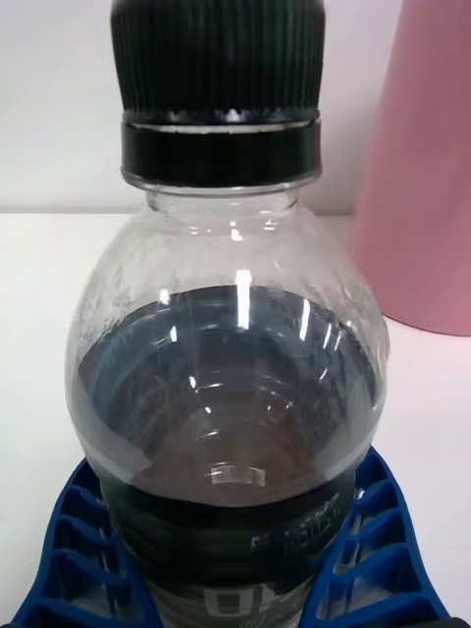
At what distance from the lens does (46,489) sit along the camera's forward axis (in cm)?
18.4

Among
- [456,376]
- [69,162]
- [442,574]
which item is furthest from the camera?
[69,162]

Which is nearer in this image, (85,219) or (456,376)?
(456,376)

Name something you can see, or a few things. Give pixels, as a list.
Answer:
- bottle (229, 392)

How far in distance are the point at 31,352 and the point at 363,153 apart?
1.278 feet

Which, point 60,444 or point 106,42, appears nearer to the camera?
point 60,444

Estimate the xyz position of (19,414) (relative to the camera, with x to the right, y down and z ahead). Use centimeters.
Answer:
(-12.4, 5.7, 22.0)

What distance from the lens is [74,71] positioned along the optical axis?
371mm

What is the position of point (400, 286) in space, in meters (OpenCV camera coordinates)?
(0.127, -0.023, 0.292)

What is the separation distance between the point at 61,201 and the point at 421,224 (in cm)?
38.5

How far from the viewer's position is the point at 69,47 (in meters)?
0.360

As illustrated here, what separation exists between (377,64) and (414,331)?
27.4 centimetres

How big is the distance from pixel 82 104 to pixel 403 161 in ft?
1.044

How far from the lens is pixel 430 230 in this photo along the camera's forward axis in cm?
26.0

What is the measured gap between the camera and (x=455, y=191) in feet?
0.787

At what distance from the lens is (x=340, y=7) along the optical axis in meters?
0.351

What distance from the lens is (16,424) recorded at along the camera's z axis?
215 mm

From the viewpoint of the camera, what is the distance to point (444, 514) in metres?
0.181
